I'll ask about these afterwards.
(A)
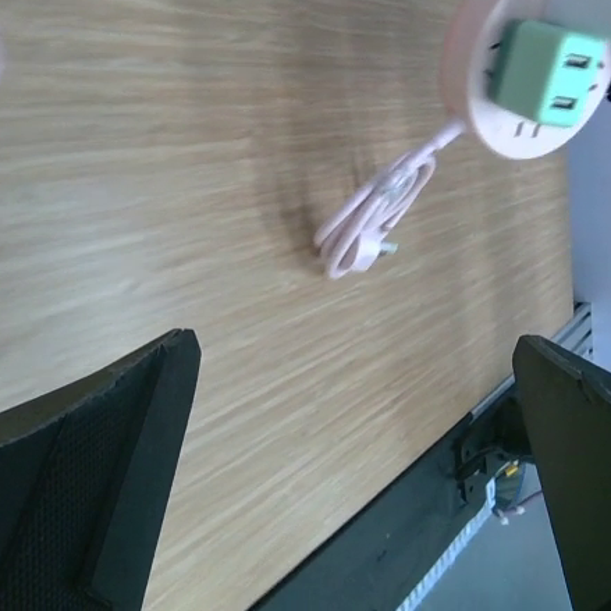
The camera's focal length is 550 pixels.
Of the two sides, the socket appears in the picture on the right.
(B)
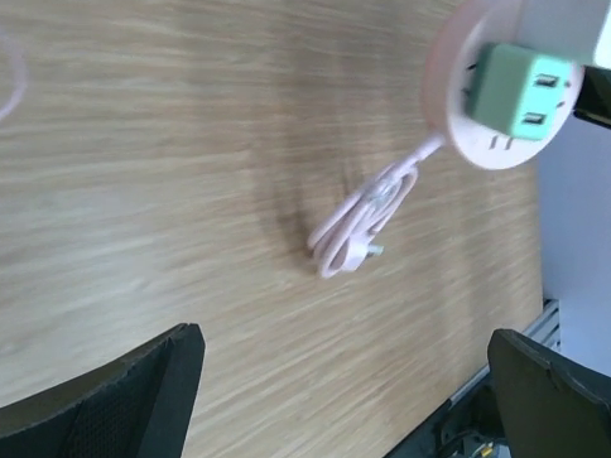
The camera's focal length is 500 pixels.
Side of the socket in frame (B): right.
